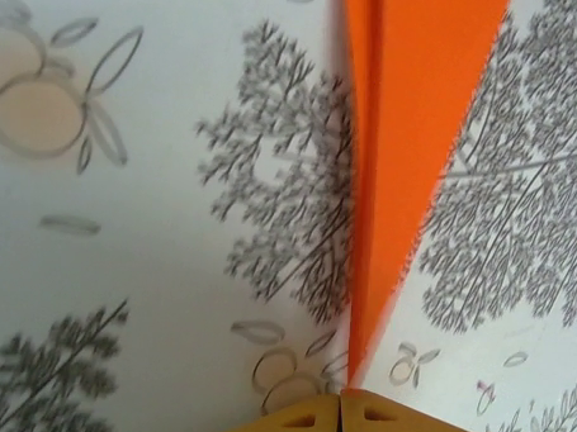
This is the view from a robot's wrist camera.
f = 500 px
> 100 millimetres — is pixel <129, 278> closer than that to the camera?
yep
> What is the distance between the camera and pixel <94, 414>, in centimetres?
7.4 centimetres
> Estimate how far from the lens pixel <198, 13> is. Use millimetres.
70 millimetres
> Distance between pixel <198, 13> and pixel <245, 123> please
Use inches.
0.6 inches
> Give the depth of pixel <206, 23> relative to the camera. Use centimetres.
7.1 centimetres
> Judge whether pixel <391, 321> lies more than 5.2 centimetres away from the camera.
yep
